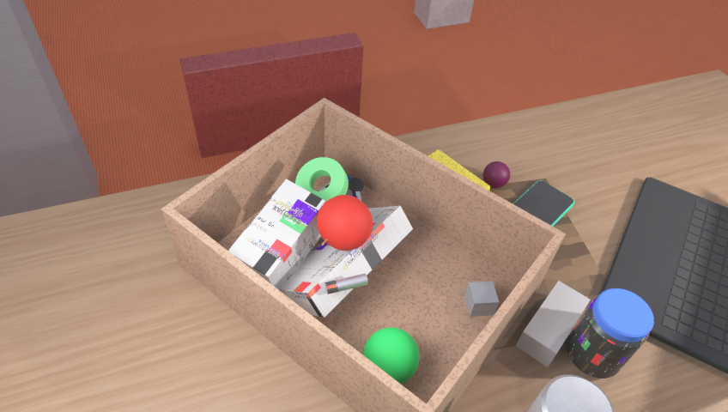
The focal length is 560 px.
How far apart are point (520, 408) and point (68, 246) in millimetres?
644

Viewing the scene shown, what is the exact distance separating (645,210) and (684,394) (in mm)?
294

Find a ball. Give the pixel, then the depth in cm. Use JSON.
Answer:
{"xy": [393, 353], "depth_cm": 63.7}

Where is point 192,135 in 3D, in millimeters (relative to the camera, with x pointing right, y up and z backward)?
(-686, 284, -2260)

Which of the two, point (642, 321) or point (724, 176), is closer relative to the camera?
point (642, 321)

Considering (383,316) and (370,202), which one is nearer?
(383,316)

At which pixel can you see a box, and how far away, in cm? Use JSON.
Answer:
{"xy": [281, 234], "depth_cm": 68.2}

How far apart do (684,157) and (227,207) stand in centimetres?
78.8

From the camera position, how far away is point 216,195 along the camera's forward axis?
0.75 metres

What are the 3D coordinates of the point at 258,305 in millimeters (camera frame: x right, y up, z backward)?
(-124, -117, -663)

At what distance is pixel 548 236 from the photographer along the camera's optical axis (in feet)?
2.32

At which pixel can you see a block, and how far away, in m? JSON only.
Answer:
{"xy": [482, 299], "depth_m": 0.729}

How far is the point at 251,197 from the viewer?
0.82 m

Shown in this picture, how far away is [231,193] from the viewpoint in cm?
77.3

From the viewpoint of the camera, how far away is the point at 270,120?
2154 millimetres

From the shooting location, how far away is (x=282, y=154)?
32.39 inches

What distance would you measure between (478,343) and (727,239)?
50.8 centimetres

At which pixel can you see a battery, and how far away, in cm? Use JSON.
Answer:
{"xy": [346, 283], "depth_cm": 66.4}

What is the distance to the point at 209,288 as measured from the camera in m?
0.75

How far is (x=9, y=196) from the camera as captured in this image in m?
1.82

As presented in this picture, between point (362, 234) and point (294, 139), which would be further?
point (294, 139)
